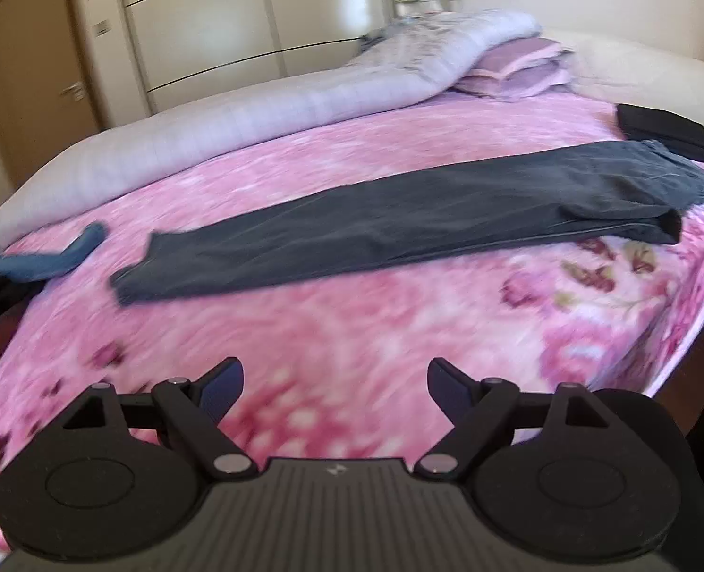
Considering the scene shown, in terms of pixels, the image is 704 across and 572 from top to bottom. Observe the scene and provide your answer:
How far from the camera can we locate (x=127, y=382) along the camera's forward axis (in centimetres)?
24.8

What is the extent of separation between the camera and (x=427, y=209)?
388mm

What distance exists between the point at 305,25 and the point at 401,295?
2266mm

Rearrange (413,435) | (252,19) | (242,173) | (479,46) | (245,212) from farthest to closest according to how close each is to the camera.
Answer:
(252,19), (479,46), (242,173), (245,212), (413,435)

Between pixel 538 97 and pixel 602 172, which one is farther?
pixel 538 97

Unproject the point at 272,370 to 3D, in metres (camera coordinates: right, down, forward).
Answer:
(-0.058, 0.062, 0.251)

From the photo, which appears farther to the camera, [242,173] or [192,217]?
[242,173]

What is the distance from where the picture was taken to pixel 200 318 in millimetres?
310

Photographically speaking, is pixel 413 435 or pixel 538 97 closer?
pixel 413 435

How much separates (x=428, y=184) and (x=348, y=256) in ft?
0.575

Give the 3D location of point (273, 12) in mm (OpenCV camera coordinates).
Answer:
(-472, -1698, 1666)

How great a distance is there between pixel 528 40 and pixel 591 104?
32.8 cm

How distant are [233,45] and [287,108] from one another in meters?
1.455

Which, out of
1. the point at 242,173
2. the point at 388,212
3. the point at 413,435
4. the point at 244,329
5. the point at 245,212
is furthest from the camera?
the point at 242,173

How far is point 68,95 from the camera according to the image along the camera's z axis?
4.196ft

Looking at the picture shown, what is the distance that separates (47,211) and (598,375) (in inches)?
41.86

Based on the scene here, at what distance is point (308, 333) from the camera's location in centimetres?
27.7

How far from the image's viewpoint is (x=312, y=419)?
0.212 metres

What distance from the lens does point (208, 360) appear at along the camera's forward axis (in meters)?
0.265

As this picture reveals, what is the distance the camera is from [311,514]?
0.049 metres

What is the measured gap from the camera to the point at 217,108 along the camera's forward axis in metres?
0.766

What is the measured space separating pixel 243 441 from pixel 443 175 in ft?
1.312

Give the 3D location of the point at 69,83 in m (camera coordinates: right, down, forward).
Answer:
(-1.580, -1.138, 1.246)
